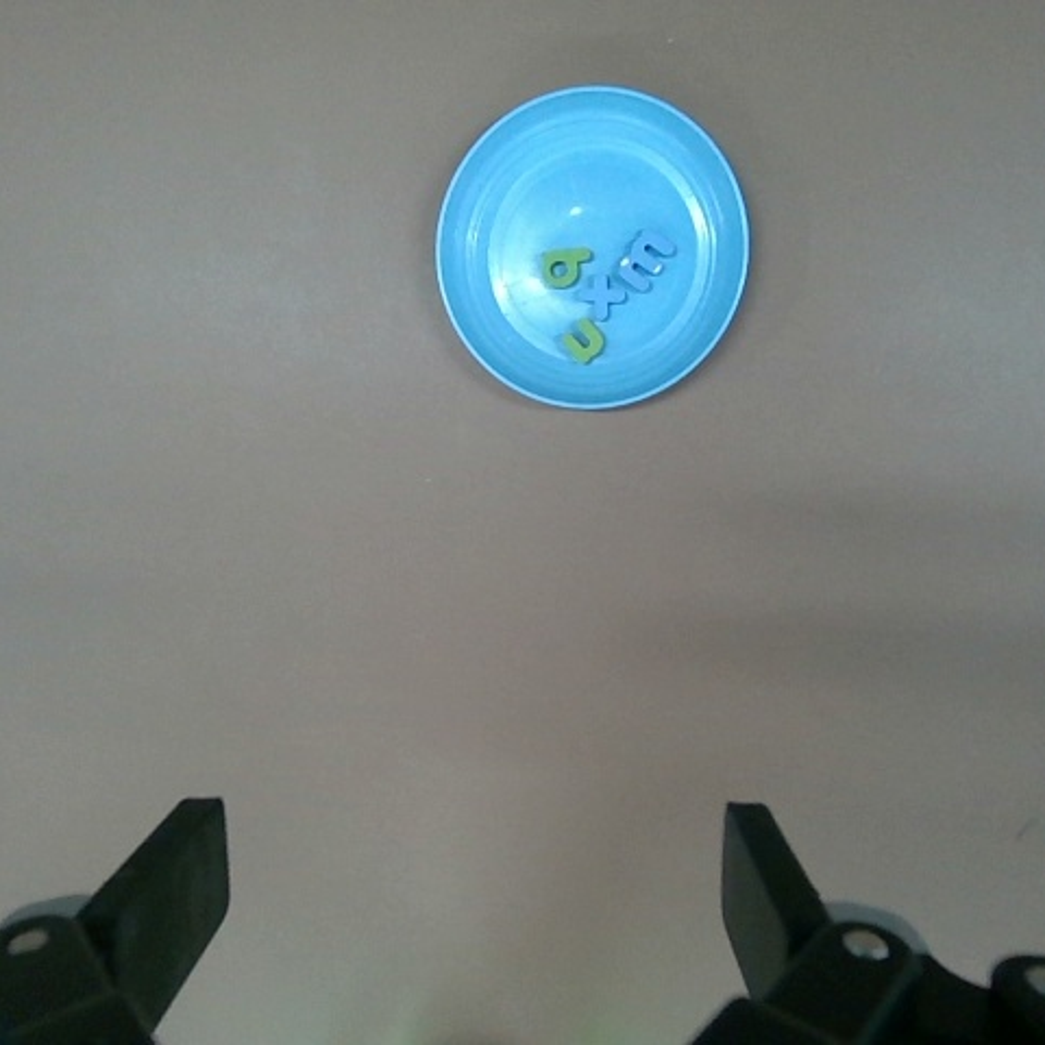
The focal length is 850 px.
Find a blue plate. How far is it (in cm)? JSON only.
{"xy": [595, 238], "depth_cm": 55.5}
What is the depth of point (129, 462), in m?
0.61
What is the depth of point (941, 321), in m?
0.55
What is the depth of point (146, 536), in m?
0.62
